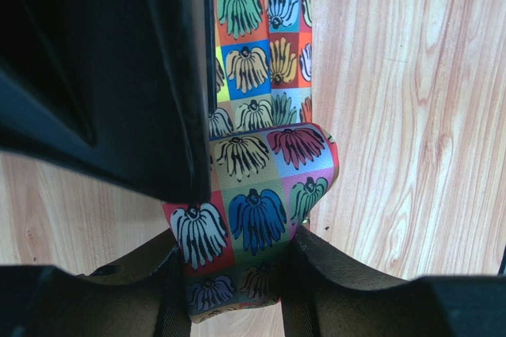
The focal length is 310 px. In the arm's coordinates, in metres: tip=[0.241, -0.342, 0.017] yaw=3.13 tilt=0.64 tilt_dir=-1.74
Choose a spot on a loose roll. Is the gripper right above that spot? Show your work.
Loose roll: pixel (258, 204)
Going straight down, the gripper lands at: (239, 214)
Error right in the image ≈ 0.001 m
Error up in the image ≈ 0.022 m
Image right, in the arm's axes = (cos(yaw), sin(yaw)) = (cos(3.13), sin(3.13)) = (-1.000, 0.012)
Image up, in the arm's axes = (-sin(yaw), cos(yaw)) = (-0.012, -1.000)
Move = error right × image right + error up × image up = 0.001 × (-1.000, 0.012) + 0.022 × (-0.012, -1.000) = (-0.001, -0.022) m
New position = tip + move = (0.241, -0.342) + (-0.001, -0.022) = (0.240, -0.364) m
Length of the move = √((-0.001)² + (-0.022)²) = 0.022 m
Lined up (within 0.02 m)? 0.022 ≥ 0.02, so no
